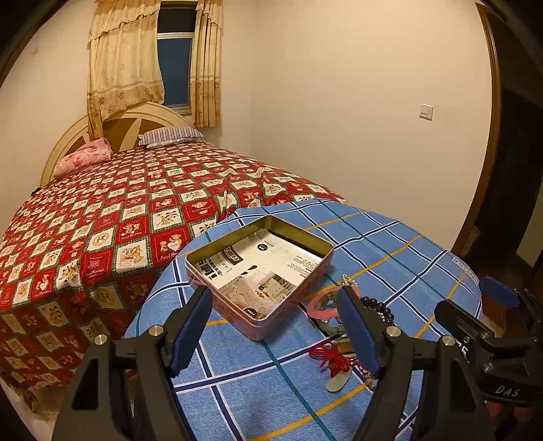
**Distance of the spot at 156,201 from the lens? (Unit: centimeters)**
Around 54.5 cm.

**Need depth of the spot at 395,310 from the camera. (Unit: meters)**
That's 0.272 m.

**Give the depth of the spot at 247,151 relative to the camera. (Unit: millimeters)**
Its depth is about 2498 mm.

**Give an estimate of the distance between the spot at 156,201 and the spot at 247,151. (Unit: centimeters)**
217.6 cm

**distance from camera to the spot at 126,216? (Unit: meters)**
Somewhere near 0.468 m.

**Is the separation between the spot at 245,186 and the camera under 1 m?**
yes

